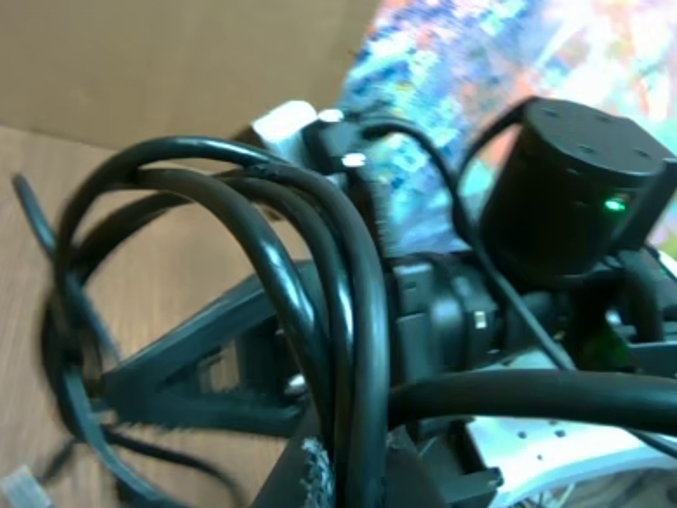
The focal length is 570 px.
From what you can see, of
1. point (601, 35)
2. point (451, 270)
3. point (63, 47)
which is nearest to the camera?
point (451, 270)

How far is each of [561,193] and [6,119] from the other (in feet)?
2.412

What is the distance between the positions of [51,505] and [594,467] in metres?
0.392

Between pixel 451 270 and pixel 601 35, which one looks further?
pixel 601 35

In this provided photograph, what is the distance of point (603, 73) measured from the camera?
90.0cm

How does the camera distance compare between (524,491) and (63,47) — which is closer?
(524,491)

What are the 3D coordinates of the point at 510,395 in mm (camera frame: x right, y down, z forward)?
(23, 19, 76)

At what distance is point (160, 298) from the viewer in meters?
0.615

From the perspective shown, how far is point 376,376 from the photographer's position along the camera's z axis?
0.081 m

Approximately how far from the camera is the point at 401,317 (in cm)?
20.1

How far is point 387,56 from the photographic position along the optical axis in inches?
31.30

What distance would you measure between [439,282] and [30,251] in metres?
0.508

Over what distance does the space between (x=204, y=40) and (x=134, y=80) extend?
0.104 m

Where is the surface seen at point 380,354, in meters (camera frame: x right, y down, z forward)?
(0.006, 0.014, 0.083)

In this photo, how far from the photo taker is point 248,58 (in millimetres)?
742

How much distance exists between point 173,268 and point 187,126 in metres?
0.235

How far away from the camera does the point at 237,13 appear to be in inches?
27.64

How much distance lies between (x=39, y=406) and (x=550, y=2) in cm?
80.5

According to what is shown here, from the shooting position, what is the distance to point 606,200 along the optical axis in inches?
8.13

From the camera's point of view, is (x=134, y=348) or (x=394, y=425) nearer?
(x=394, y=425)

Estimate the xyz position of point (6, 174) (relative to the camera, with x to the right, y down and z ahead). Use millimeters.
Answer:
(-383, -92, 663)

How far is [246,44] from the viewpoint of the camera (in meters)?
0.729

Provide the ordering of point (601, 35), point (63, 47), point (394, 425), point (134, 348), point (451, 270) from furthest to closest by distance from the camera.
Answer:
point (601, 35) → point (63, 47) → point (134, 348) → point (451, 270) → point (394, 425)
